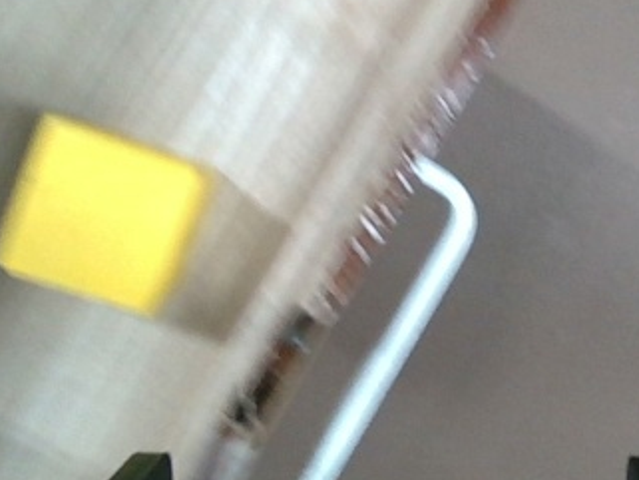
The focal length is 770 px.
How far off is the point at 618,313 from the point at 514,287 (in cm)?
6.2

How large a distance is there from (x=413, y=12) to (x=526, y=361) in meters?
0.222

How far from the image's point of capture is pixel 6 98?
11.50 inches

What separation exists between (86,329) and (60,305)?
1.3 centimetres

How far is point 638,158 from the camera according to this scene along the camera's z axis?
410 millimetres

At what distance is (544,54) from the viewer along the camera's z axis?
40.8 cm

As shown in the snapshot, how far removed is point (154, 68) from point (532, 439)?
284 millimetres

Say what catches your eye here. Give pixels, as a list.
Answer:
- handle [375, 389]

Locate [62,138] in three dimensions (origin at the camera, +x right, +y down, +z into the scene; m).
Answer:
(-0.081, -0.033, 0.264)

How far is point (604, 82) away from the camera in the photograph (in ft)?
1.337

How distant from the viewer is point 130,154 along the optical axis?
0.862 ft

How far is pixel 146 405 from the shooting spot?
0.311m

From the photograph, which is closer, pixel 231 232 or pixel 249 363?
pixel 249 363

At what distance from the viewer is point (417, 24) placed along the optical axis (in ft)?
0.909

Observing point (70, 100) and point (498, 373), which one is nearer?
point (70, 100)

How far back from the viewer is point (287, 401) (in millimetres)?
427

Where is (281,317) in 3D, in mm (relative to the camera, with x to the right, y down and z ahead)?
(-11, 25, 258)

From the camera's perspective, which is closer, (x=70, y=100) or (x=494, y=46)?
(x=70, y=100)
